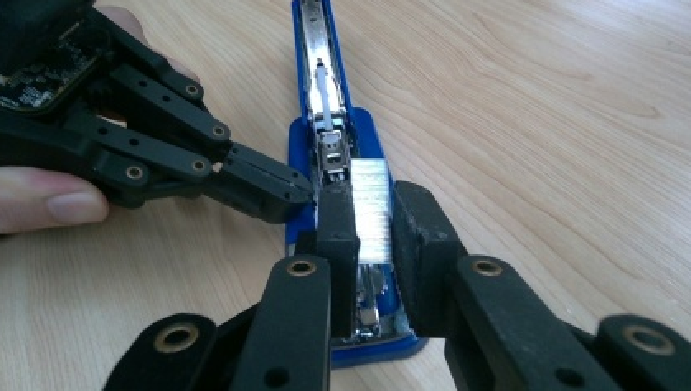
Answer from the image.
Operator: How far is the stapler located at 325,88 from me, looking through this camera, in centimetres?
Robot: That's 18.7cm.
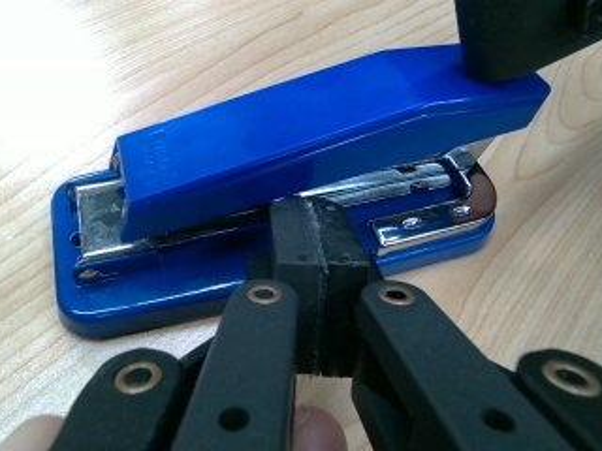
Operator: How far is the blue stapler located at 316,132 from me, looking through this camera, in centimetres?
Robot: That's 9.3cm.
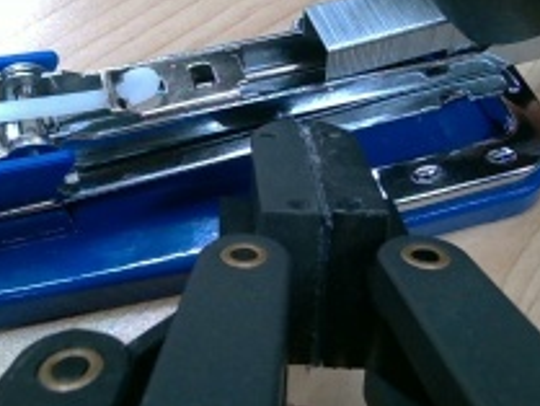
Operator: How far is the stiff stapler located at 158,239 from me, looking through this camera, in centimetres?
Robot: That's 10.7cm.
